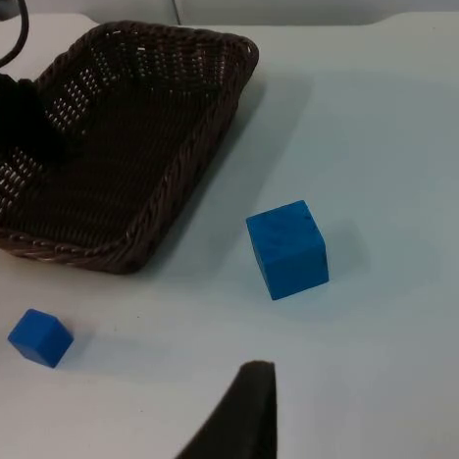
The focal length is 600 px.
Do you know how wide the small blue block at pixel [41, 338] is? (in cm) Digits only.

4.0

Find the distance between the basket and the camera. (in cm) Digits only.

64.8

